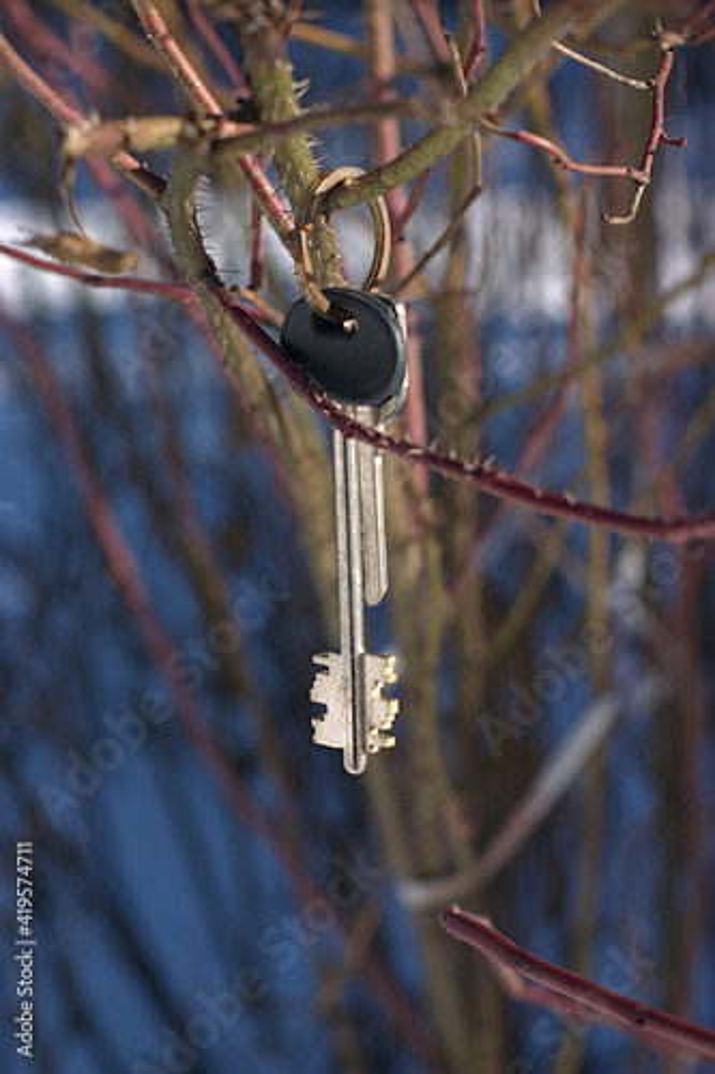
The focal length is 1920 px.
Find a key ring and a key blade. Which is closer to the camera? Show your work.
Key ring: pixel (308, 260), depth ≈ 35.0 cm
Key blade: pixel (372, 514), depth ≈ 39.2 cm
Depths: 35.0 < 39.2
Closer: key ring
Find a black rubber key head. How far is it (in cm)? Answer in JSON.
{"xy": [346, 351], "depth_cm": 35.5}
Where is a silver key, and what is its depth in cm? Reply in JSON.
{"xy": [359, 587], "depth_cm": 39.3}
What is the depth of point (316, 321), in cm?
36.0
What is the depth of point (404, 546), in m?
0.526
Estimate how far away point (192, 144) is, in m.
0.312
